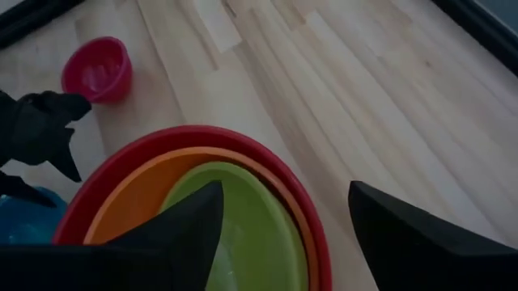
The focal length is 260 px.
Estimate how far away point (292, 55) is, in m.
0.381
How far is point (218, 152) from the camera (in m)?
0.252
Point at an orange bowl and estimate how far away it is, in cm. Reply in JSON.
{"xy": [132, 204], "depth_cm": 27.3}
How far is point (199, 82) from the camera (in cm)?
40.2
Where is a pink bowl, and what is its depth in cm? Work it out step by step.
Location: (95, 76)
Endpoints: (63, 69), (131, 69)
Span in pixels = 131 - 63 = 68 px
True span ≈ 10.8 cm
Depth = focal length * true span / span in pixels = 260 * 10.8 / 68 = 41.3 cm
